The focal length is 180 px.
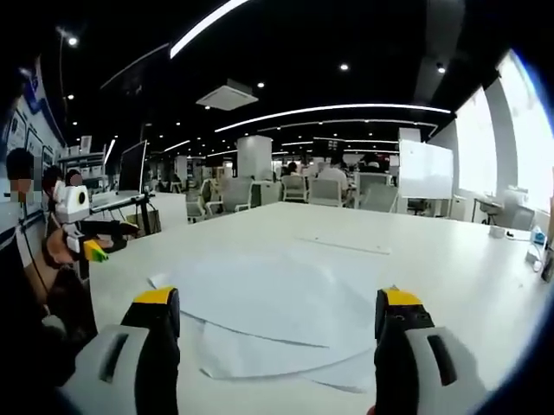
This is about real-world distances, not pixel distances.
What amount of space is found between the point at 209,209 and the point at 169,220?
2.068 ft

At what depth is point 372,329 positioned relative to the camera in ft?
0.602

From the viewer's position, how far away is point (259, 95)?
3.264 meters

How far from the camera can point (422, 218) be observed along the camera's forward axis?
75.1cm

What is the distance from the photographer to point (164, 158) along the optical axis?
4.624 m

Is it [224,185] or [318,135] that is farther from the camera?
[318,135]

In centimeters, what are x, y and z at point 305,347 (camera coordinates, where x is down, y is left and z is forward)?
(16.7, -3.5, 17.2)

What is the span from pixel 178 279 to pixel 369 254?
1.505ft

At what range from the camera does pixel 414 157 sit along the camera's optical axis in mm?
1430

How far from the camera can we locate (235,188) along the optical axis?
272.0 cm

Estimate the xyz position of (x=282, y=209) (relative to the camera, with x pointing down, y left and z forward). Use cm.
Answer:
(-0.2, -3.0, 102.9)

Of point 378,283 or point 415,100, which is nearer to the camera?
point 378,283

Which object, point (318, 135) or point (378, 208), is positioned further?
point (318, 135)

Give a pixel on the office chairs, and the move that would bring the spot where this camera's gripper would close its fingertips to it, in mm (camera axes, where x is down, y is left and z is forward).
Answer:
(325,192), offset (-304, -659, 2360)

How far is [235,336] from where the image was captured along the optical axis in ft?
0.625

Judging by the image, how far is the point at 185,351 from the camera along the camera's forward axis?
152mm

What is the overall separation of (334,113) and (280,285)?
17.627ft

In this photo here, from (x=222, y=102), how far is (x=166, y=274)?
144.64 inches
